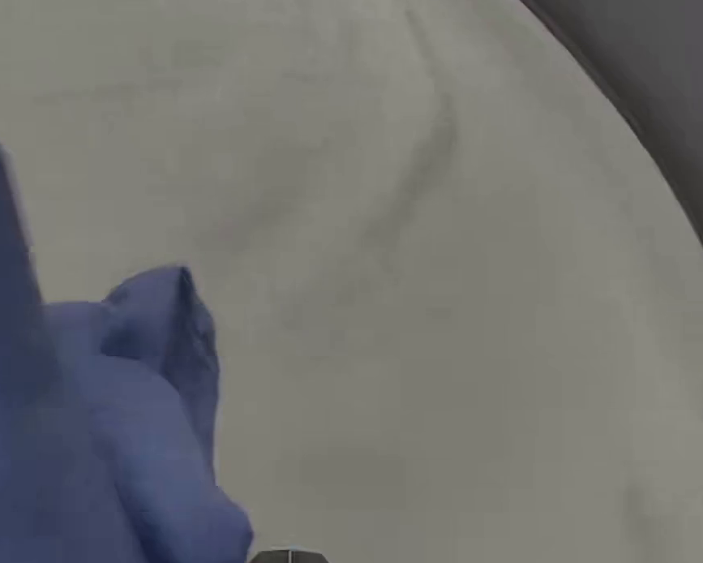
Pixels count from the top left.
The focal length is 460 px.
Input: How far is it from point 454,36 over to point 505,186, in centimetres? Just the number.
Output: 17.1
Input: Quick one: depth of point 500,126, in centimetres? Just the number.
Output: 29.4
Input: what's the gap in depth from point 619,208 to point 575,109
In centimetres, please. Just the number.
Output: 6.6
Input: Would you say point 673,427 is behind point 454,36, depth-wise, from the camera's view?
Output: no
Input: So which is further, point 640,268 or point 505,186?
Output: point 640,268
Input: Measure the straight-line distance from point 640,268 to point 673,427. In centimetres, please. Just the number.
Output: 12.1
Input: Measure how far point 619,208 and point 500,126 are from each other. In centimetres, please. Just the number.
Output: 13.7
